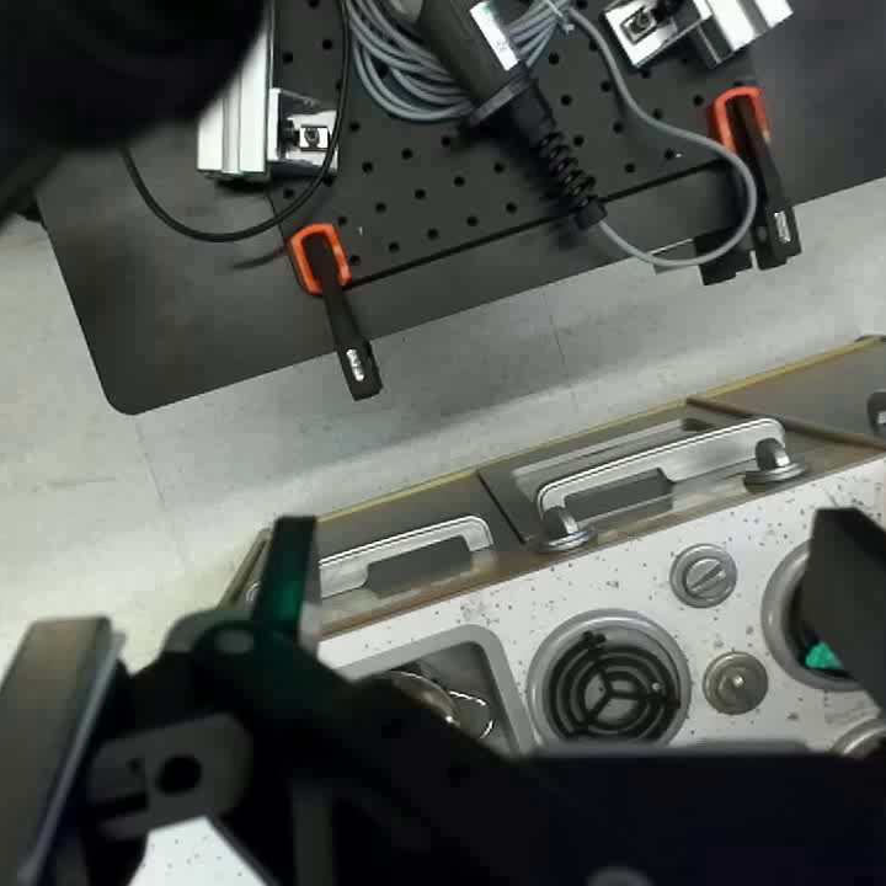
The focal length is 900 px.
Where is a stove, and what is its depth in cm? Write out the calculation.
Position in the image: (610, 672)
Endpoints: (531, 675), (689, 677)
Apparent size = sqrt((689 - 531)**2 + (677 - 675)**2) = 158 px
Actual size ~ 13.1 cm
Distance from the camera = focal length * actual size / apparent size = 900 * 13.1 / 158 = 74.6 cm
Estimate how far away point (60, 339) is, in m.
1.198
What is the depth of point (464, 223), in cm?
54.6
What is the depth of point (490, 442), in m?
1.288
